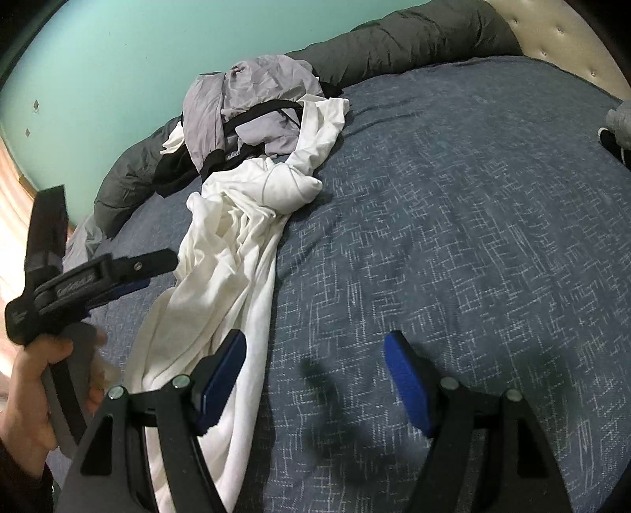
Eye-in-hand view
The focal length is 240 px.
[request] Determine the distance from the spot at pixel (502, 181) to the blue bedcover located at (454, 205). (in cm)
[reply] 6.3 centimeters
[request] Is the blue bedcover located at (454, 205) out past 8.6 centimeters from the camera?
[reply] Yes
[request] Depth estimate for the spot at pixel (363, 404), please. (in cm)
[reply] 12.4 centimeters
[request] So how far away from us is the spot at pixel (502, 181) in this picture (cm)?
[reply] 15.8 centimeters
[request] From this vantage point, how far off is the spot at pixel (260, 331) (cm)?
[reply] 17.2 centimeters
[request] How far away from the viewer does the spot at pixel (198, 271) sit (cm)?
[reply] 18.8 centimeters
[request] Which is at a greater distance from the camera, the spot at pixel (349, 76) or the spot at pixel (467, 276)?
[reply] The spot at pixel (349, 76)
